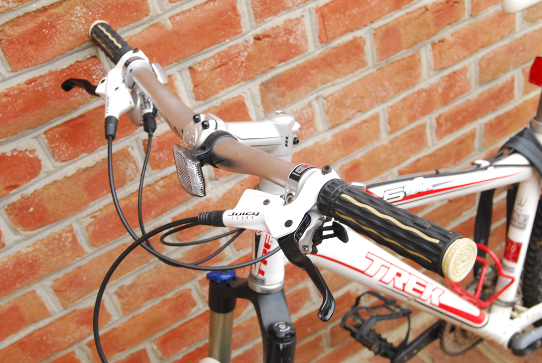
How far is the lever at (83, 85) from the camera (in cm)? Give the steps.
Opposite edges: (62, 83), (95, 88)
Real span ~ 4.3 cm
Span in pixels = sqrt((95 - 62)**2 + (88 - 83)**2) = 33 px
Focal length ~ 720 px
Depth = focal length * real span / span in pixels = 720 * 4.3 / 33 = 93.8 cm
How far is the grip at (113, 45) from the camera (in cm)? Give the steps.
Opposite edges: (92, 24), (122, 55)
Real span ~ 5.7 cm
Span in pixels = sqrt((122 - 92)**2 + (55 - 24)**2) = 43 px
Depth = focal length * real span / span in pixels = 720 * 5.7 / 43 = 95.4 cm
